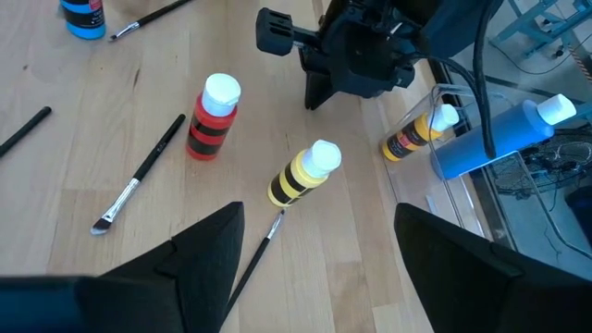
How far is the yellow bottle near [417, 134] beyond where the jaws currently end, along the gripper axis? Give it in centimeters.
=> 25.4 cm
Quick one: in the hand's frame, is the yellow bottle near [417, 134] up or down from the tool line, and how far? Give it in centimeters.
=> Down: 3.8 cm
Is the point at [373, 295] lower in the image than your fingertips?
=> Yep
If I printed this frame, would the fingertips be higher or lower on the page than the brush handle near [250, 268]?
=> Higher
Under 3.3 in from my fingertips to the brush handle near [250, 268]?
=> Nope
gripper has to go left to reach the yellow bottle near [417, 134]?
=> Nope
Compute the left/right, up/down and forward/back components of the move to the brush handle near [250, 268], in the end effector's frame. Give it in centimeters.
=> Left: 5.2 cm / down: 13.1 cm / forward: 12.8 cm
